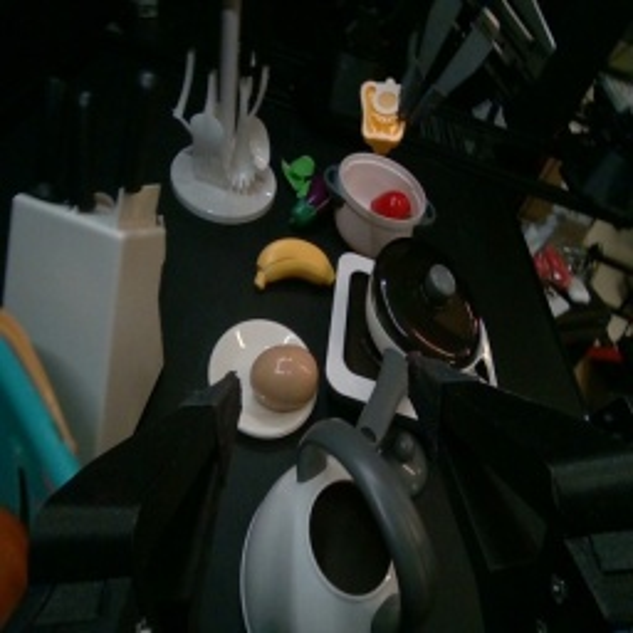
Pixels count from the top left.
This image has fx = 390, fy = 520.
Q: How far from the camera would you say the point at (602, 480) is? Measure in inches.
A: 2.9 in.
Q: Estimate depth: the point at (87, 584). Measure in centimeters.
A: Maybe 6.9 cm.
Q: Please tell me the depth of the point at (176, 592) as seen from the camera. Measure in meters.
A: 0.099 m, roughly.
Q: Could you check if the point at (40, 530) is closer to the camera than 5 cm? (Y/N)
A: N
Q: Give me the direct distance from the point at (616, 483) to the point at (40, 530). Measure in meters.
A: Just about 0.107 m.
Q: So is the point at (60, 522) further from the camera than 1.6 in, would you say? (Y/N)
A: Y
